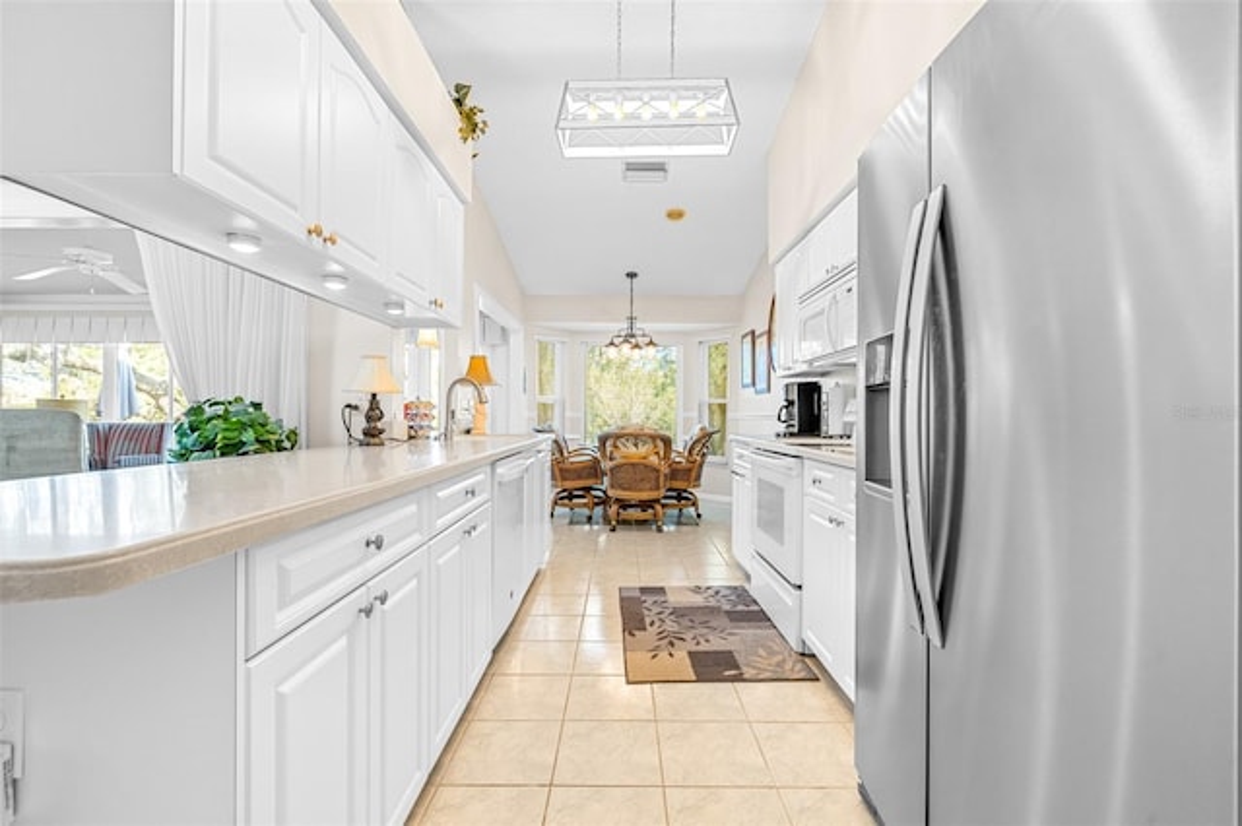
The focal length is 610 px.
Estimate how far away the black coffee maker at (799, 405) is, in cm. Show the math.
Edges: (800, 380), (800, 436)
Physical span ≈ 36.1 cm
Apparent span = 436 − 380 = 56 px
Depth = focal length × physical span / apparent span = 610 × 36.1 / 56 = 393.2 cm
